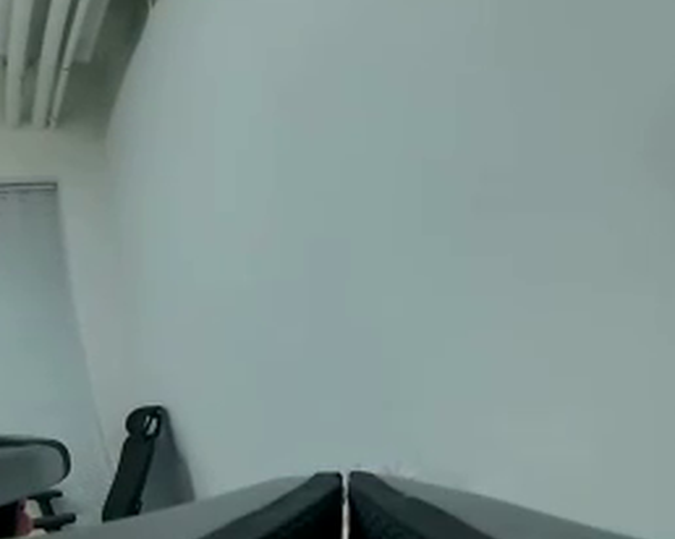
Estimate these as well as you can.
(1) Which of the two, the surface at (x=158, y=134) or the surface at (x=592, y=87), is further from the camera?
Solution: The surface at (x=158, y=134).
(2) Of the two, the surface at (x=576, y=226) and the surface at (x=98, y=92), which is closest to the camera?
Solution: The surface at (x=576, y=226).
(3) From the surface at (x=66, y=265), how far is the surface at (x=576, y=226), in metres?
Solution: 2.26m.
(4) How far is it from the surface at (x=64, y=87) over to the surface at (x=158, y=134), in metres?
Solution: 1.00m.
